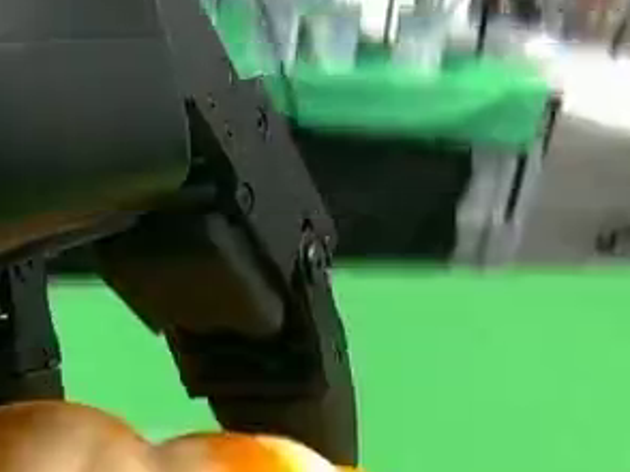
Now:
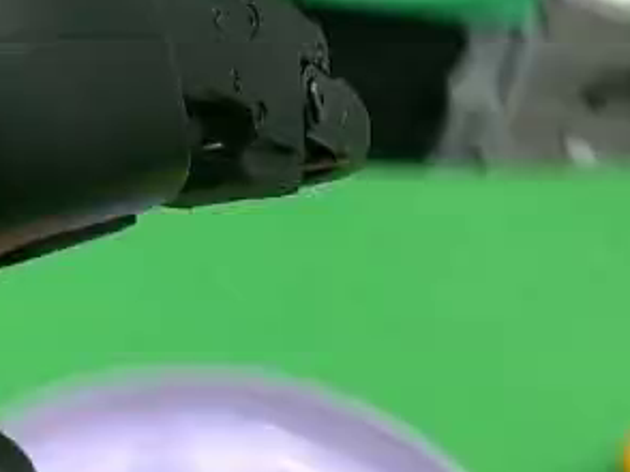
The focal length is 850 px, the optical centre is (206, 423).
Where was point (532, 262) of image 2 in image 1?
[547, 352]
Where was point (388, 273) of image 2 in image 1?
[392, 361]
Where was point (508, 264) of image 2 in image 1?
[521, 354]
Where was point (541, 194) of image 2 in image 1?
[552, 291]
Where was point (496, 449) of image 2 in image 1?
out of view
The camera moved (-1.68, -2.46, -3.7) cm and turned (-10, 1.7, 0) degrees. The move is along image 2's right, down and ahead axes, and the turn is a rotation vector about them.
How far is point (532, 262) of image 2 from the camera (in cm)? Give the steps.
In image 1: (547, 352)
Lens distortion: small
Corrected for the turn = (547, 352) rotated by (10, -1.7, 0) degrees = (528, 201)
Parallax in y = 201 − 262 = -61 px
Pixels from centre = 201 − 423 = -222 px
Depth = (focal length × move down − pixels from centre × move ahead) ÷ parallax = (850 × (-2.46) − (-222) × (-3.7)) ÷ (-61) = (-2091 − 821.4) ÷ (-61) = -2912.4 ÷ (-61) = 47.7 cm
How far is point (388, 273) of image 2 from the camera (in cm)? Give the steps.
In image 1: (392, 361)
Lens distortion: small
Corrected for the turn = (392, 361) rotated by (10, -1.7, 0) degrees = (371, 209)
Parallax in y = 209 − 273 = -64 px
Pixels from centre = 209 − 423 = -214 px
Depth = (focal length × move down − pixels from centre × move ahead) ÷ parallax = (850 × (-2.46) − (-214) × (-3.7)) ÷ (-64) = (-2091 − 791.8) ÷ (-64) = -2882.8 ÷ (-64) = 45.0 cm
